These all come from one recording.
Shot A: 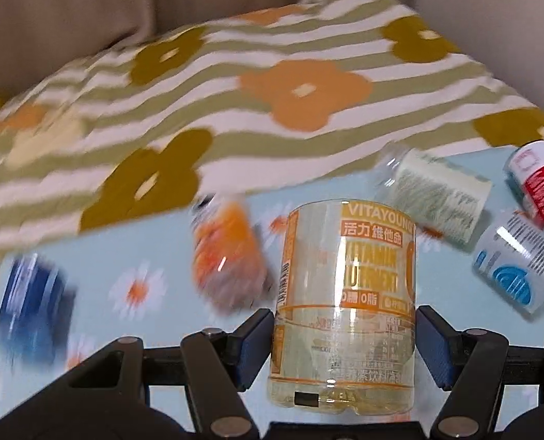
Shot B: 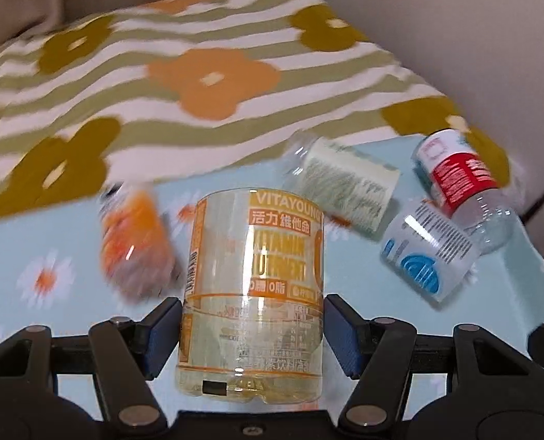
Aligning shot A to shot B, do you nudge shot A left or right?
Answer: Left.
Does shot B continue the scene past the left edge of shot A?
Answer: No.
